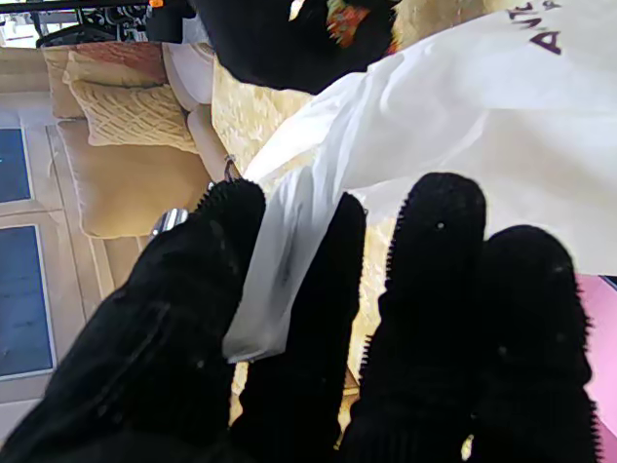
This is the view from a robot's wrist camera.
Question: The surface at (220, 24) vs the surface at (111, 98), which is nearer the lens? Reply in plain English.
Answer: In this photo, of the surface at (220, 24) and the surface at (111, 98), the one closer to the camera is the surface at (220, 24).

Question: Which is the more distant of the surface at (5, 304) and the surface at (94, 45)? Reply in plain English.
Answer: Between the surface at (5, 304) and the surface at (94, 45), the one lying at greater depth is the surface at (94, 45).

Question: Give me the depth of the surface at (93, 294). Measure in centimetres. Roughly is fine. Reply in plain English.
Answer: From where the picture was taken, the surface at (93, 294) is about 59 centimeters away.

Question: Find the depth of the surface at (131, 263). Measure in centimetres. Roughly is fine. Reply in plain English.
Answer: Relative to the camera, the surface at (131, 263) sits at a depth of 64 centimeters.

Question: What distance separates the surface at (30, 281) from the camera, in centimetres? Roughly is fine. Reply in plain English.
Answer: The camera is separated from the surface at (30, 281) by 58 centimeters.

